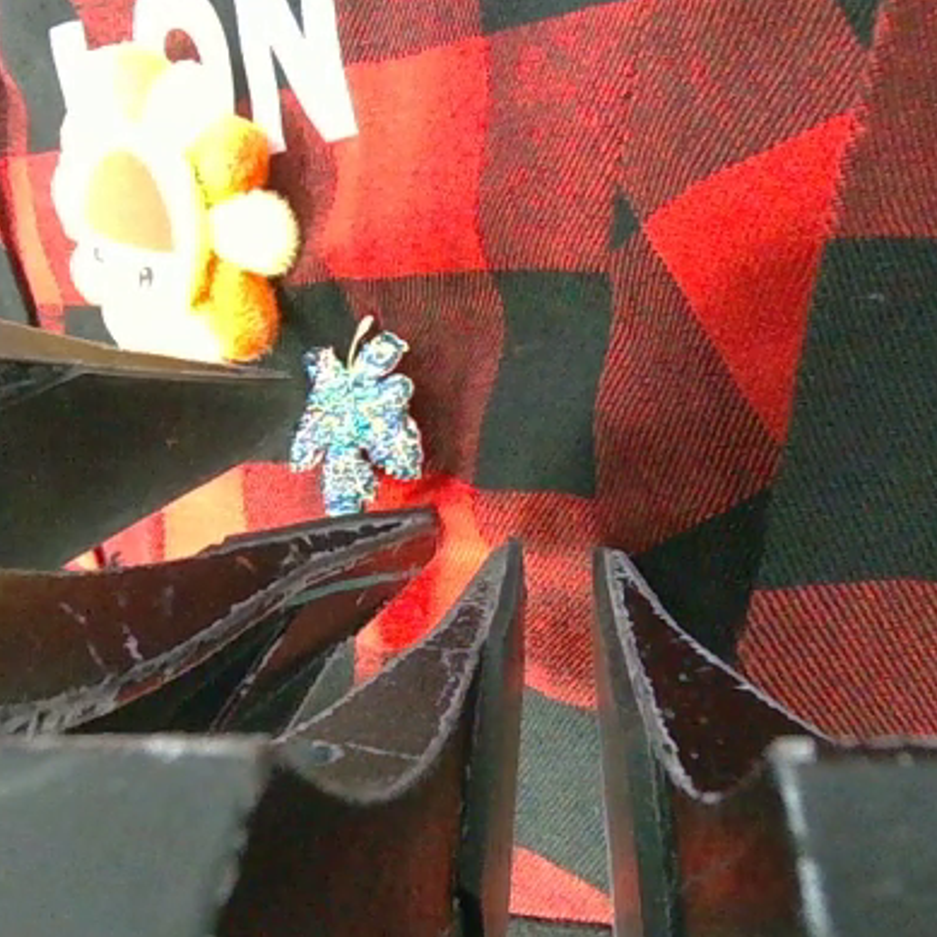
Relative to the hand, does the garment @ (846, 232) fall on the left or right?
My answer: right.

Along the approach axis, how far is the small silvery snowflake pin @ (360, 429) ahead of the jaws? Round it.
That'd be 0.03 m.

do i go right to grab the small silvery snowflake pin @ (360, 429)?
No

